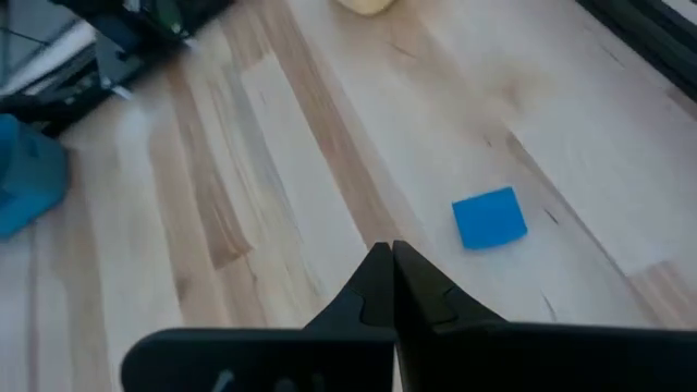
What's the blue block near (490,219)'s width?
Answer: About 38 millimeters
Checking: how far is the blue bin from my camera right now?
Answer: About 386 millimeters
